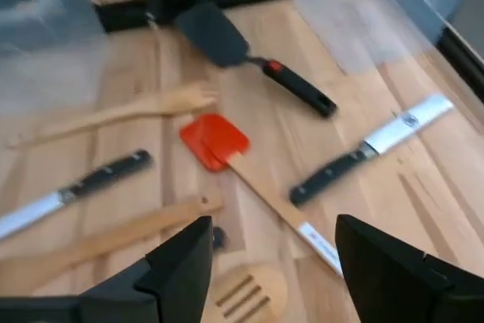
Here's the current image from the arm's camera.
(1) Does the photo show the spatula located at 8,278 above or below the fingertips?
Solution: Below
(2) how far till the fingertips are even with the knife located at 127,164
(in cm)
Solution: 26.3 cm
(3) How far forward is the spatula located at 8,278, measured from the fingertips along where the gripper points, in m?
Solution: 0.167 m
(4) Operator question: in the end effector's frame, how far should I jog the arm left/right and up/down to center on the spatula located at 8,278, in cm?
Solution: 26.4 cm to the left, 16.1 cm down
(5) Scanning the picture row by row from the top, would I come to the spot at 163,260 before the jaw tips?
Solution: No
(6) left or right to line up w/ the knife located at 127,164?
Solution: Left
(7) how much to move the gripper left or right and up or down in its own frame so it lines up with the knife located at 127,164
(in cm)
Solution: 16.1 cm to the left, 6.8 cm down
